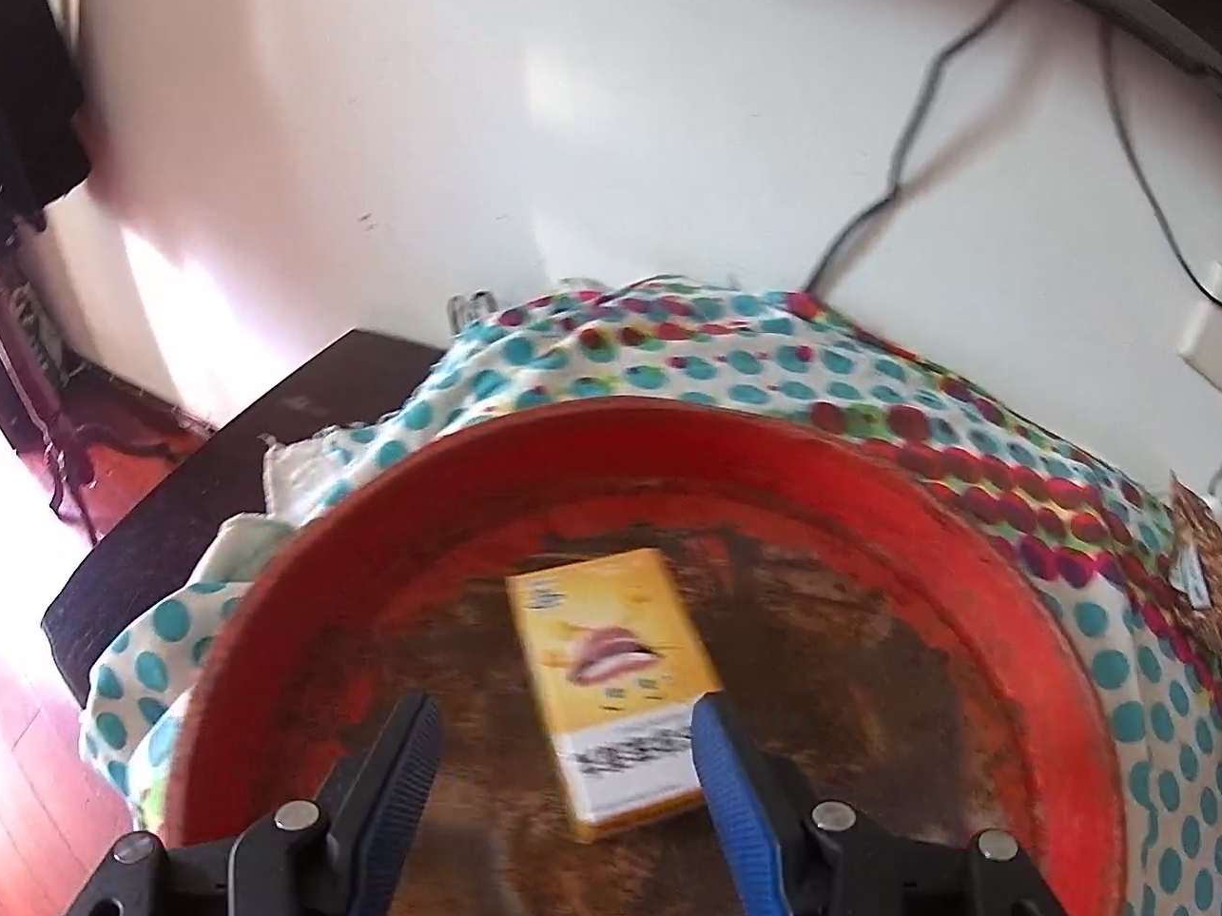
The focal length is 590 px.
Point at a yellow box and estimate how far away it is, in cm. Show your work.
Location: (613, 688)
Opposite edges: (539, 711), (711, 663)
Size in the image = √((711 - 539)² + (711 - 663)²) = 179 px
Actual size ≈ 5.4 cm
Distance = focal length · actual size / size in the image = 590 · 5.4 / 179 = 17.8 cm
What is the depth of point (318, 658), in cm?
19.8
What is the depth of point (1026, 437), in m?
0.316
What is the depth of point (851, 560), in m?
0.239
